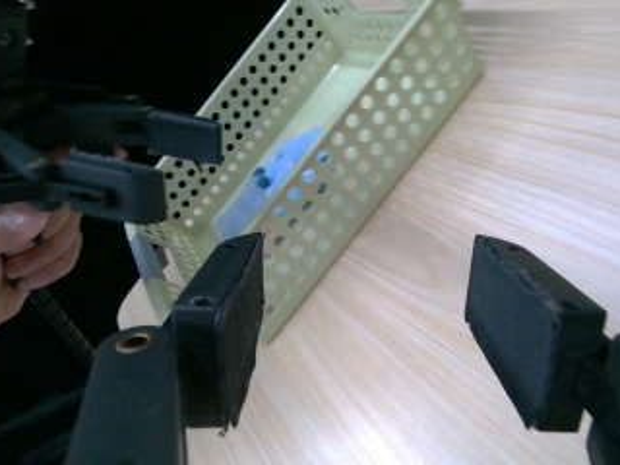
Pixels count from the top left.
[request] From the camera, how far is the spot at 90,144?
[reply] 23.4 cm
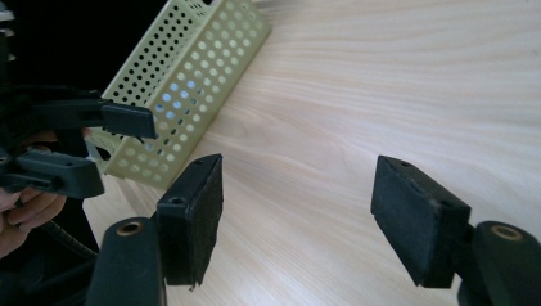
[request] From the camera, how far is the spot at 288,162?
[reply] 26.1 cm
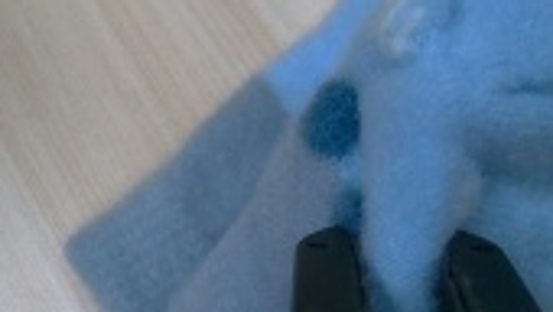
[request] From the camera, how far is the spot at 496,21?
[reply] 8.8 cm
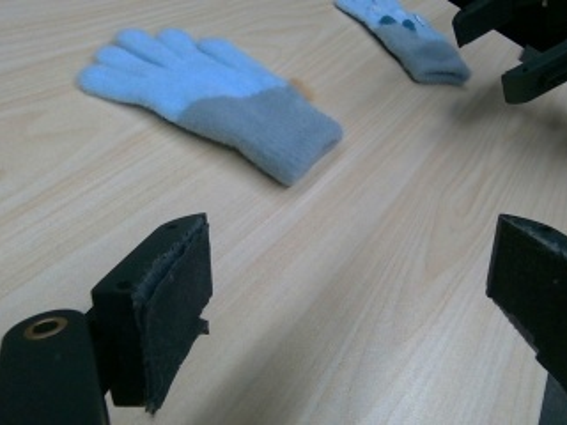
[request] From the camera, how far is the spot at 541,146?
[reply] 28.6 cm
